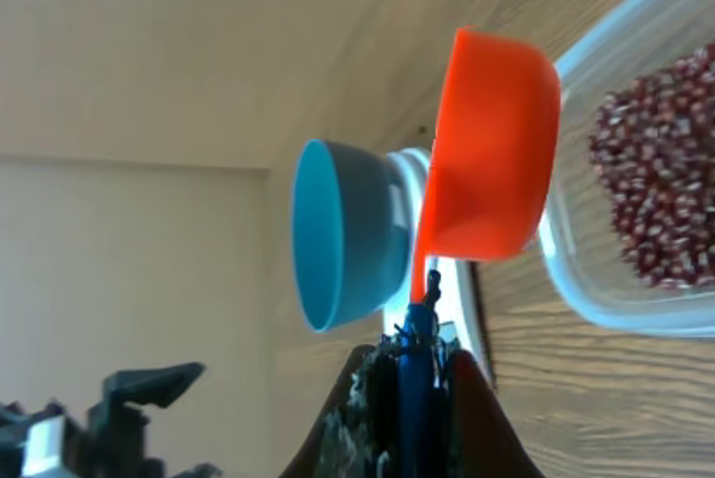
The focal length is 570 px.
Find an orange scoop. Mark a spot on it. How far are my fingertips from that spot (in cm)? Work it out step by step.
Where the fingertips would meet: at (429, 378), depth ≈ 9.5 cm
Orange scoop: at (498, 103), depth ≈ 13.5 cm
Forward = object depth − fingertip depth = 13.5 − 9.5 = 4.0 cm
Right of the fingertips ≈ 1.7 cm
Down from the fingertips ≈ -5.1 cm
Distance = √(forward² + right² + down²) = √(4.0² + 1.7² + (-5.1)²) = 6.7 cm
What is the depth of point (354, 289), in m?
0.43
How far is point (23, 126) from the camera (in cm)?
88.9
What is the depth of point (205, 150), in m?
1.07
